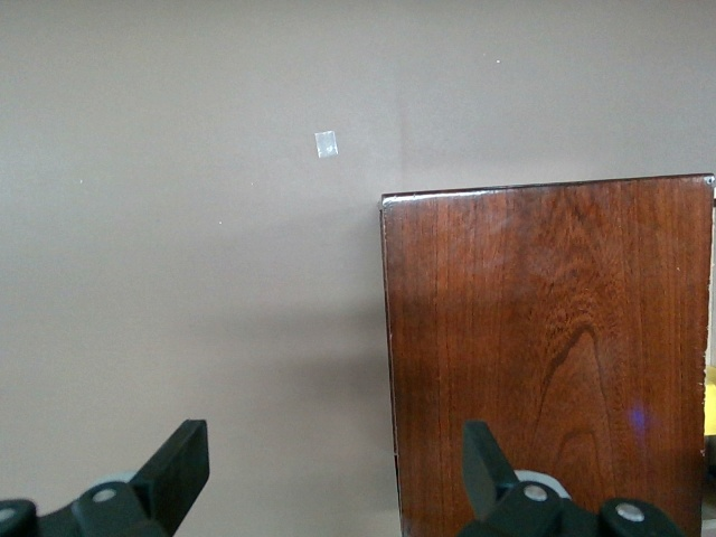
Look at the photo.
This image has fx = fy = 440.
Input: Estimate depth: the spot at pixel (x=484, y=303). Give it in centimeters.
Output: About 34.6 centimeters.
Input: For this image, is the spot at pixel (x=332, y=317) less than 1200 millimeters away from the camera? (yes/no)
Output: Yes.
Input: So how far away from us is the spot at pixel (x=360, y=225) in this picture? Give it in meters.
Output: About 0.549 meters.
